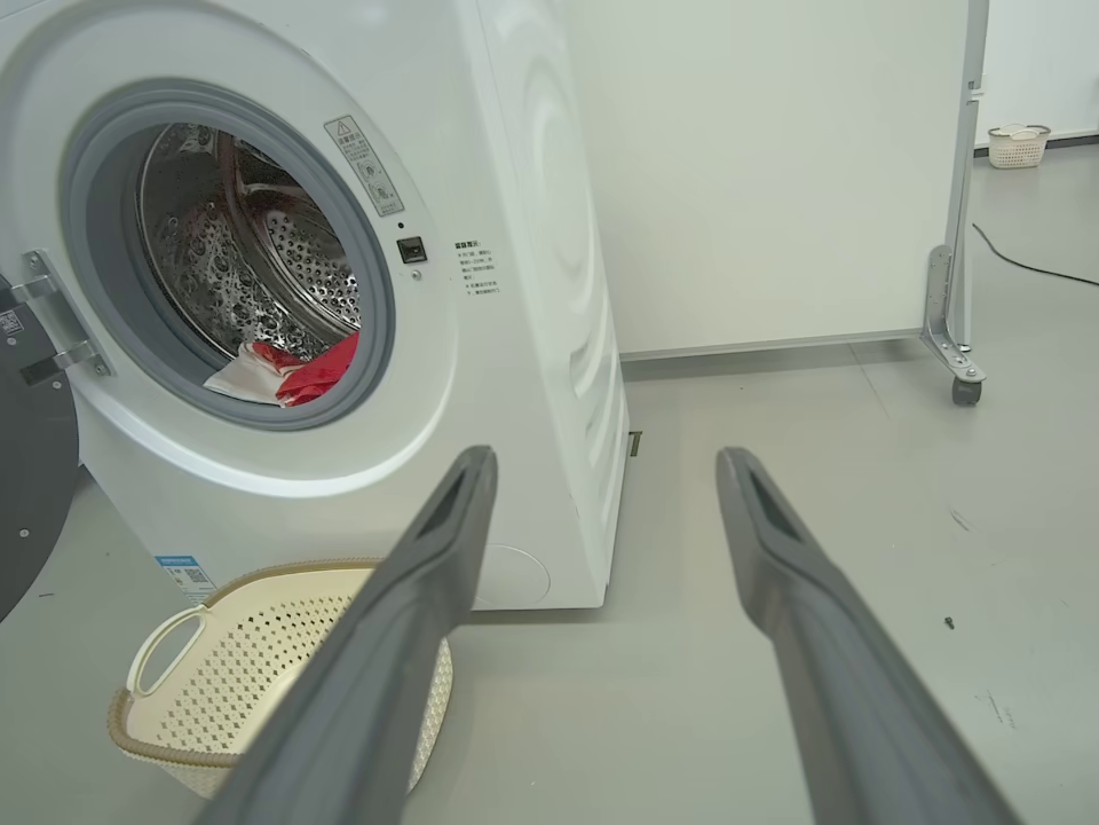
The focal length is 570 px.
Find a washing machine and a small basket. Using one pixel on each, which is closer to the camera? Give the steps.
Washing machine: pixel (174, 181), depth: about 63.8 cm
Small basket: pixel (184, 723), depth: about 57.0 cm
Depths: 57.0 < 63.8
Closer: small basket
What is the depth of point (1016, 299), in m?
1.29
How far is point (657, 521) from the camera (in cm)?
86.4
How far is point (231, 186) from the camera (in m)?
0.78
